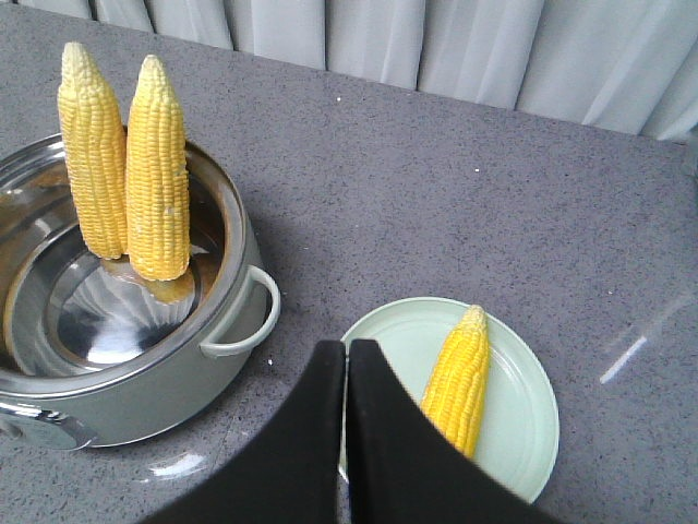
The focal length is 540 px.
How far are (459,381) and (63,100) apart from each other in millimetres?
367

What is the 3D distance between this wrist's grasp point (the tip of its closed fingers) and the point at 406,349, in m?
0.374

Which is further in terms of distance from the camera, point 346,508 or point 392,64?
point 392,64

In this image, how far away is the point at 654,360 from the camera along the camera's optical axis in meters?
0.492

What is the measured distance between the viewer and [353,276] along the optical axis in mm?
537

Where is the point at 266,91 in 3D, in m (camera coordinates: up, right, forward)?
(0.193, -0.101, 0.688)

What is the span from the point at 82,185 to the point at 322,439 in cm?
41.9

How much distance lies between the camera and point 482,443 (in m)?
0.430

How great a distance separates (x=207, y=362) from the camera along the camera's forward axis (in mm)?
391

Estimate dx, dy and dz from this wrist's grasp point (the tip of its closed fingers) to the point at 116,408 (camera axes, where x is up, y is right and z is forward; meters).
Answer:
(-0.081, -0.154, 0.246)

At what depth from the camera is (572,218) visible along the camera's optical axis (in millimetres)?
583

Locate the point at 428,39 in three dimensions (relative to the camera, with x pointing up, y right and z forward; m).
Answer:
(0.242, 0.098, 0.646)

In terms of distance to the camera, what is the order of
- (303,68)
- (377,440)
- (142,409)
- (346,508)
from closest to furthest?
(377,440) < (142,409) < (346,508) < (303,68)

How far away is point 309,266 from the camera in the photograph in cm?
54.2

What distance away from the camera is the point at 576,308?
0.521 m

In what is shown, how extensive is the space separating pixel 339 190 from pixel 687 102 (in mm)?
403

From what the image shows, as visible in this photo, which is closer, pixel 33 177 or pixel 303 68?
pixel 33 177

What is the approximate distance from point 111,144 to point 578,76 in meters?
0.513

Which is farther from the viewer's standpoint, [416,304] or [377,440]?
[416,304]

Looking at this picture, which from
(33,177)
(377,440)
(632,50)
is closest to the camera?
(377,440)

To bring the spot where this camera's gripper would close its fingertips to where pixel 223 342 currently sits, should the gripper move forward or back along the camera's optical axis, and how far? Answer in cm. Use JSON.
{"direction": "forward", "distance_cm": 26.3}

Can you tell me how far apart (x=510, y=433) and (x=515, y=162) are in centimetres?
32.0

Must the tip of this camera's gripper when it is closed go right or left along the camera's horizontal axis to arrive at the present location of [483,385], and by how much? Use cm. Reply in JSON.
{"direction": "right", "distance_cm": 10.9}

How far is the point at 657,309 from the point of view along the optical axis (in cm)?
52.2

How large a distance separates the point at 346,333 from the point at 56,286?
0.841ft

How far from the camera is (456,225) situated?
57.7cm

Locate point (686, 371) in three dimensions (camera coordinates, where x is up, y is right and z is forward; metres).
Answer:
(-0.115, 0.305, 0.486)
